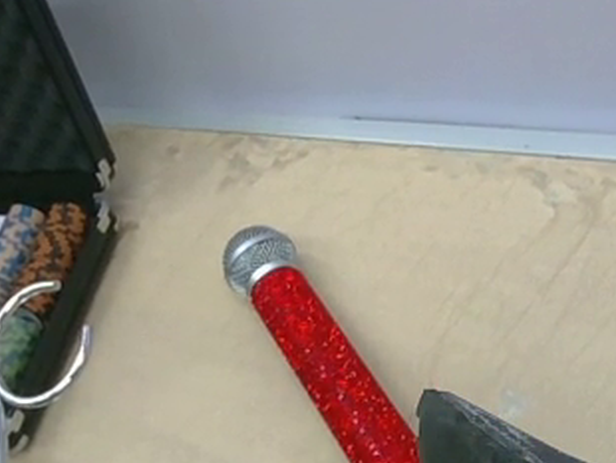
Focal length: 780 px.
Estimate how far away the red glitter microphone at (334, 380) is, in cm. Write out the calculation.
Real span ≈ 3.6 cm
Endpoints: (311, 396), (362, 362)
Span in pixels = √((362 - 311)² + (396 - 362)²) = 61 px
Depth = focal length × real span / span in pixels = 780 × 3.6 / 61 = 46.0 cm
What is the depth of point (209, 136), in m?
0.658
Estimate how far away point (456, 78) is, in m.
0.545
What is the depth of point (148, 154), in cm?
67.6
